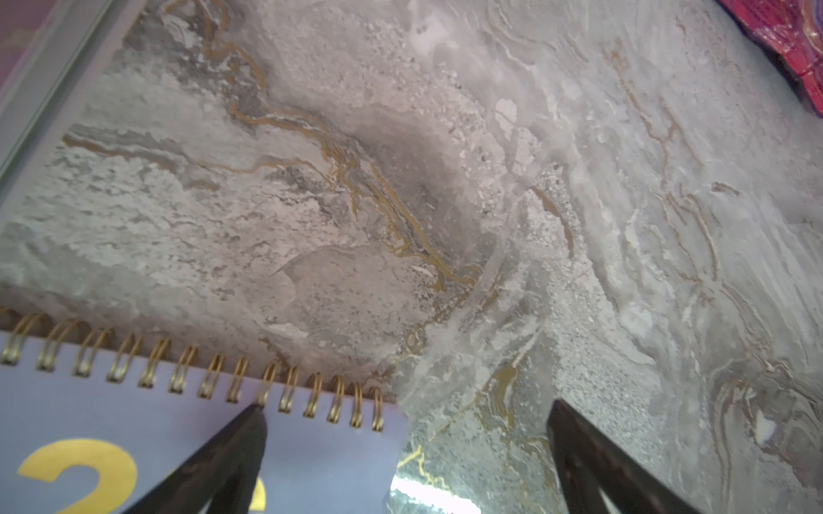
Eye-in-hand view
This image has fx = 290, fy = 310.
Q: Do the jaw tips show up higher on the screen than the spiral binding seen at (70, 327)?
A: No.
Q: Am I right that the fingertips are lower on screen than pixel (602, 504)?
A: No.
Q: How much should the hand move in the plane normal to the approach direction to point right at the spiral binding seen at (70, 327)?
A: To center the spiral binding seen at (70, 327) on the tool axis, the gripper moves 11.2 cm to the left and 2.4 cm up.
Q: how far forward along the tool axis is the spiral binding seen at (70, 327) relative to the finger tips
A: About 1.2 cm, forward only.
